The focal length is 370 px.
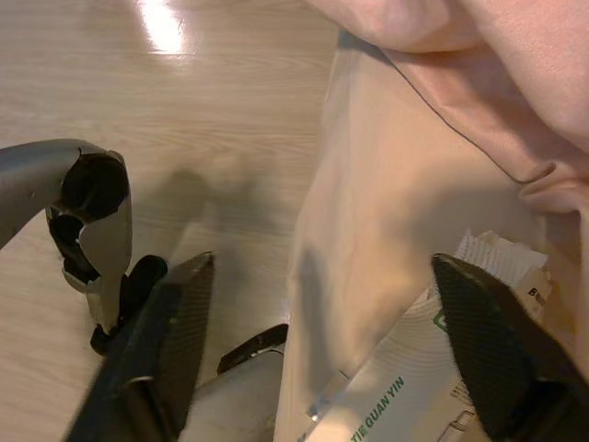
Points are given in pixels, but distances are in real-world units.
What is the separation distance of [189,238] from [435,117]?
58.0 cm

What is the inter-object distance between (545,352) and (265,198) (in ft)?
2.056

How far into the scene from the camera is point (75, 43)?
34.72 inches

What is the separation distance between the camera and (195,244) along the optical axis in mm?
688

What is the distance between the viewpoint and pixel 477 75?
0.546 feet

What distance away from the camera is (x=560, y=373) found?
67mm

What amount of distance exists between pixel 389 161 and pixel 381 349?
0.295ft

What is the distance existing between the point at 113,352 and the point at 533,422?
79 mm

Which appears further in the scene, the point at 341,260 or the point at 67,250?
the point at 67,250

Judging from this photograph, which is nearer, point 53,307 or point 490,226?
point 490,226

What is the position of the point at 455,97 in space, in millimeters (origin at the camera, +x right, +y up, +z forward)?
(75, 58, 177)

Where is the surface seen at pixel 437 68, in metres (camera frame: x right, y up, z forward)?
(0.067, 0.072, 0.176)

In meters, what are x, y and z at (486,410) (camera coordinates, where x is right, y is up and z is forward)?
(0.041, -0.040, 0.080)

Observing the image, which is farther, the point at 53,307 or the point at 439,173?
the point at 53,307

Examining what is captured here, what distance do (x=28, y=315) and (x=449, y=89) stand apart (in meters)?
0.839

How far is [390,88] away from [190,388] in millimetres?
174

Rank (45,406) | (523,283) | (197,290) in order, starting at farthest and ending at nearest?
(45,406), (523,283), (197,290)

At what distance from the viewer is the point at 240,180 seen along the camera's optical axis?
2.312 ft

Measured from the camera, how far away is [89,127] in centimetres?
81.2

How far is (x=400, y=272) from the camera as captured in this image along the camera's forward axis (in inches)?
6.66

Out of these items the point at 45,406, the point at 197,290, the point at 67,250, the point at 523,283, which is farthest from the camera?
the point at 45,406

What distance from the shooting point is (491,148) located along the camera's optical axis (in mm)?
172

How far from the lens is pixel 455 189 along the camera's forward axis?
175 millimetres
